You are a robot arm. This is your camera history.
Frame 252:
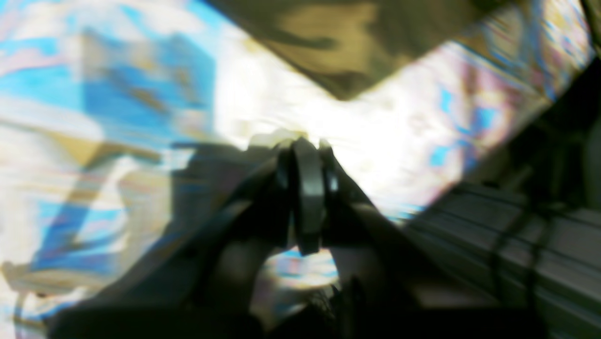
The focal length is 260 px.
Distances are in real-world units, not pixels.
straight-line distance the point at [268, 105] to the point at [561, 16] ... 22 centimeters
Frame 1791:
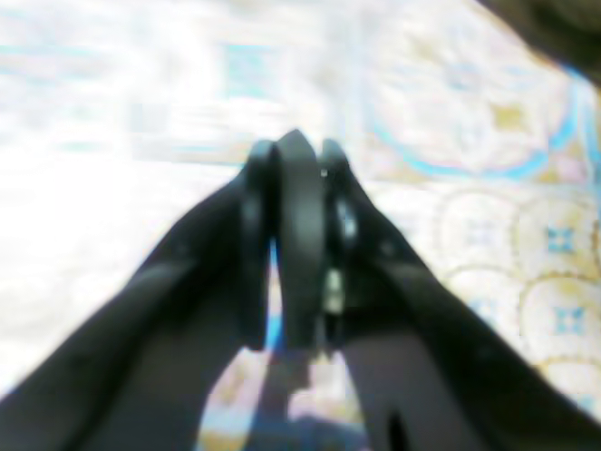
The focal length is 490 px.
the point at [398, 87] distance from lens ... 18 centimeters
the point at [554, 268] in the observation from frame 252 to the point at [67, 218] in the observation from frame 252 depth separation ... 5 centimeters
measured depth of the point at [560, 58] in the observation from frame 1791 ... 18 centimeters
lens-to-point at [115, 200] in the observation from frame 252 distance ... 10 centimeters
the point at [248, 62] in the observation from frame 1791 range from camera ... 19 centimeters
